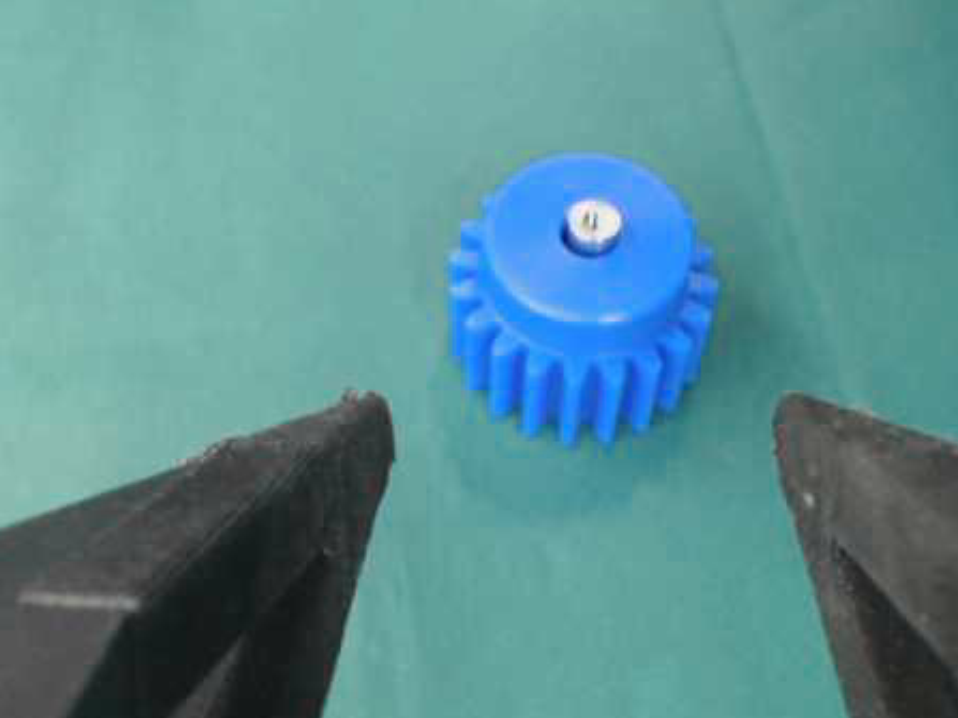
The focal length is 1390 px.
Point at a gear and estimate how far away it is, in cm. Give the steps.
Pixel: (586, 303)
Edge pixels: (584, 155), (584, 429)
Apparent span = 429 - 155 = 274 px
Real span ≈ 6.7 cm
Distance from the camera = focal length * real span / apparent span = 1390 * 6.7 / 274 = 34.0 cm
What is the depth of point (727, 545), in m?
0.331
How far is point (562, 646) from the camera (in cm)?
31.4
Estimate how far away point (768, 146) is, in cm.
39.8
